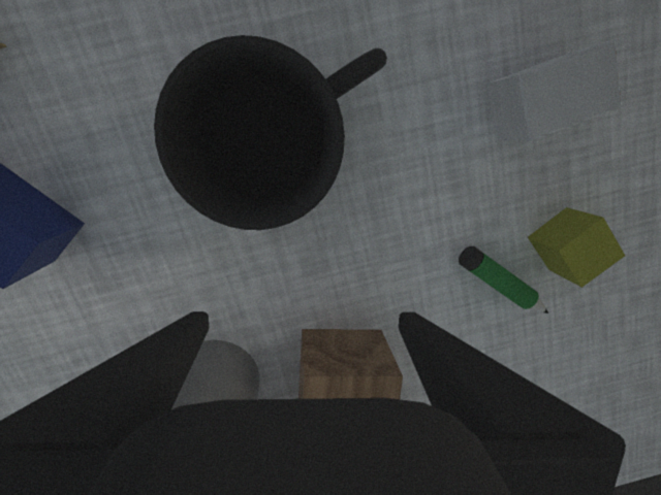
Could you figure out which of the spot at 113,104 and the marker seen at 501,279 is farther away?
A: the marker seen at 501,279
B: the spot at 113,104
A

Distance from the marker seen at 501,279 to the spot at 411,249?
A: 3.6 cm
B: 6.7 cm
C: 1.9 cm
B

In this picture, how far from the camera is the block seen at 576,245?
A: 46.9 cm
B: 24.9 cm
C: 88.4 cm
B

